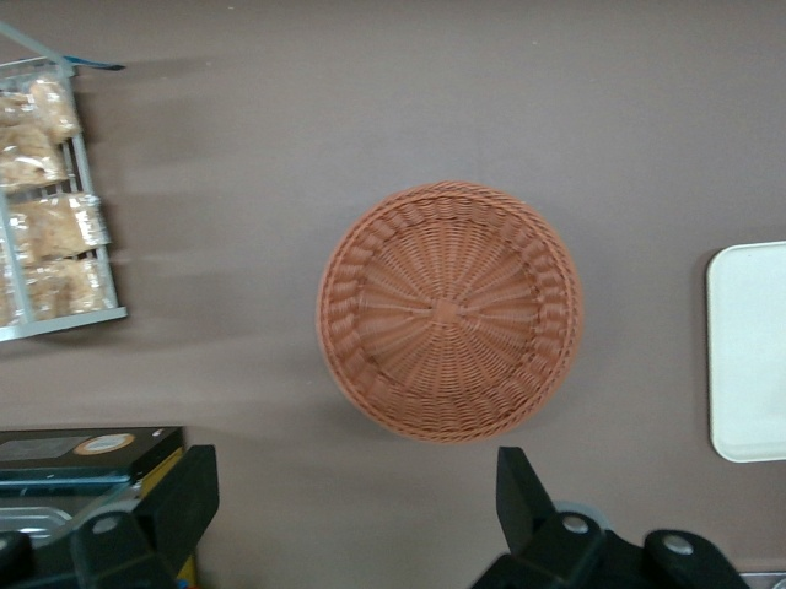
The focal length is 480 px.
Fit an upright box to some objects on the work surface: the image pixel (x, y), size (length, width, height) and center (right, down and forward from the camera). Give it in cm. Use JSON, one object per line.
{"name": "brown wicker basket", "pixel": [450, 312], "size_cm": [28.4, 28.3, 5.9], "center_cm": [6.3, 2.2, 55.5]}

